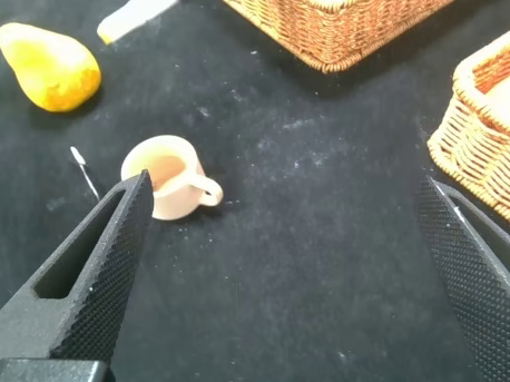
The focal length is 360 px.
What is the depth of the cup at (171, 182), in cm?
27.2
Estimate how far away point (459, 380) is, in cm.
19.7
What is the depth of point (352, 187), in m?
0.27
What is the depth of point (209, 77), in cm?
36.0
